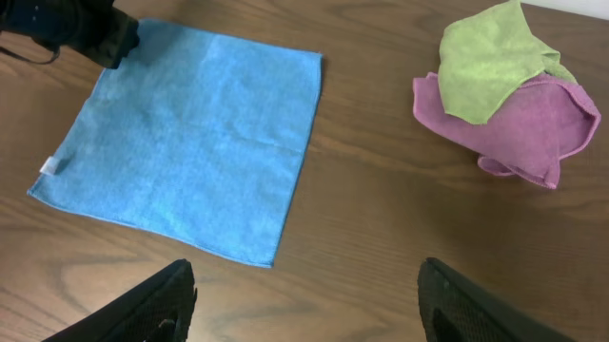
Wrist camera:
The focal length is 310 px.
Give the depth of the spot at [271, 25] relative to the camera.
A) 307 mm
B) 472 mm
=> B
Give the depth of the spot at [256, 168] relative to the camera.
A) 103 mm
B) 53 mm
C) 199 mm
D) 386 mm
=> D
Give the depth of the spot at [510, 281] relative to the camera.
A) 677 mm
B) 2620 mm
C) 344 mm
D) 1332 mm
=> C
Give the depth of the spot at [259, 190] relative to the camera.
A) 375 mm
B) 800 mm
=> A
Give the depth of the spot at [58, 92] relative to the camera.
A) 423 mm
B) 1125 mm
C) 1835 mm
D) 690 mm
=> A
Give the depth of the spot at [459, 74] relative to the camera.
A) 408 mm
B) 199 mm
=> A
